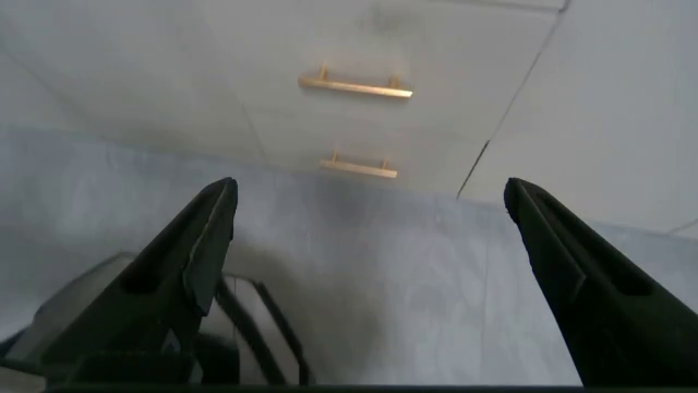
Which one's nearer, the point at <665, 21> or the point at <58, 200>?
point at <665, 21>
Of the point at <32, 204> and the point at <473, 354>, is the latter farther from the camera?
no
The point at <610, 183> and the point at <356, 95>: which is further from the camera?
point at <610, 183>
